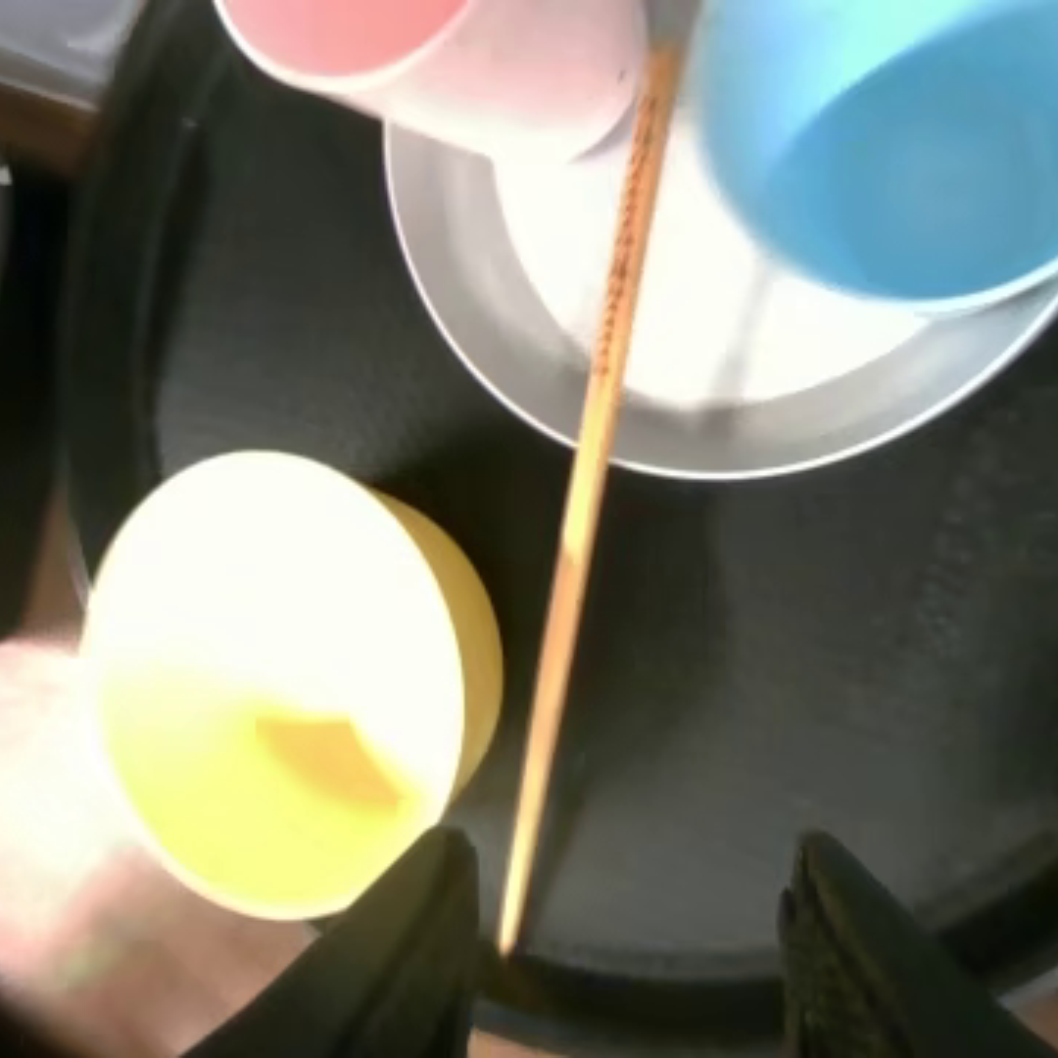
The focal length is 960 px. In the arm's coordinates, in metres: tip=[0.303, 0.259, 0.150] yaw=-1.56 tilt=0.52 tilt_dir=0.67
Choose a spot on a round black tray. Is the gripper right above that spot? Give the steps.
Round black tray: pixel (974, 648)
Going straight down, the gripper lands at: (830, 650)
Error right in the image ≈ 0.034 m
Error up in the image ≈ 0.003 m
Image right, in the arm's axes = (cos(yaw), sin(yaw)) = (cos(-1.56), sin(-1.56)) = (0.011, -1.000)
Image up, in the arm's axes = (-sin(yaw), cos(yaw)) = (1.000, 0.011)
Move = error right × image right + error up × image up = 0.034 × (0.011, -1.000) + 0.003 × (1.000, 0.011) = (0.003, -0.034) m
Goal = tip + move = (0.303, 0.259) + (0.003, -0.034) = (0.306, 0.225) m
Distance to move = √(0.003² + (-0.034)²) = 0.034 m
Lined up (within 0.02 m)? 0.034 ≥ 0.02, so no
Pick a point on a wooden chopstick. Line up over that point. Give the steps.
Wooden chopstick: pixel (653, 98)
Going straight down, the gripper lands at: (830, 650)
Error right in the image ≈ -0.039 m
Error up in the image ≈ 0.133 m
Image right, in the arm's axes = (cos(yaw), sin(yaw)) = (cos(-1.56), sin(-1.56)) = (0.011, -1.000)
Image up, in the arm's axes = (-sin(yaw), cos(yaw)) = (1.000, 0.011)
Move = error right × image right + error up × image up = -0.039 × (0.011, -1.000) + 0.133 × (1.000, 0.011) = (0.133, 0.040) m
Goal = tip + move = (0.303, 0.259) + (0.133, 0.040) = (0.436, 0.299) m
Distance to move = √(0.133² + 0.040²) = 0.139 m
Already lined up (within 0.02 m)? 0.139 ≥ 0.02, so no
